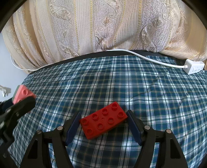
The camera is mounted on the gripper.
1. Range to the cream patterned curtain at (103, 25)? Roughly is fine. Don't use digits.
Nineteen centimetres
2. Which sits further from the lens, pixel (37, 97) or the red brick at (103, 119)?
Pixel (37, 97)
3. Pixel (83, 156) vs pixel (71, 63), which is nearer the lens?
Pixel (83, 156)
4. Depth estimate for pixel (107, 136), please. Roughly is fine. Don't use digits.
Ten centimetres
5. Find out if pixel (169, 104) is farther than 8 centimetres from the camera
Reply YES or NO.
YES
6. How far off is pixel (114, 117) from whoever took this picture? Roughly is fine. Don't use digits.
Ten centimetres
